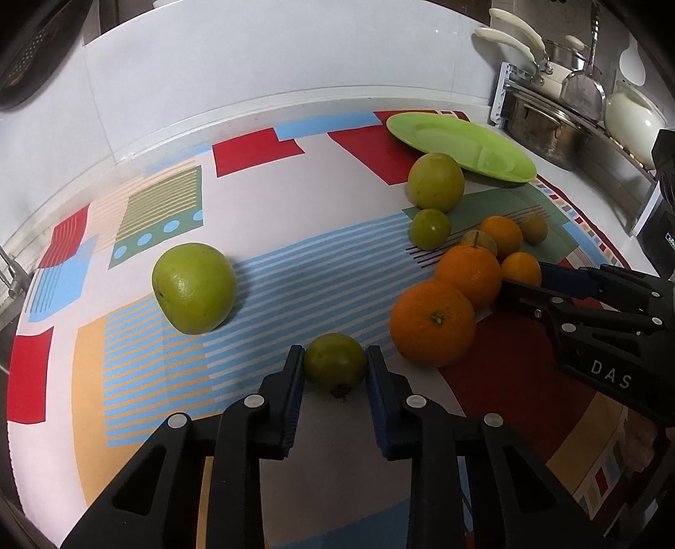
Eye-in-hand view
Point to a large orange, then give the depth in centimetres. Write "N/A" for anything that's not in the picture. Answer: column 433, row 323, 10.3 centimetres
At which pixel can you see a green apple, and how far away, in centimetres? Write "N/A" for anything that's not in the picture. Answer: column 194, row 287, 11.0 centimetres
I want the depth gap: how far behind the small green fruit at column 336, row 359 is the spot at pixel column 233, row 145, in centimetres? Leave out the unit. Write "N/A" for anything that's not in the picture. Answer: 17.7
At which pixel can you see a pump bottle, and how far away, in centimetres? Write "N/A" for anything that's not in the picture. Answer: N/A
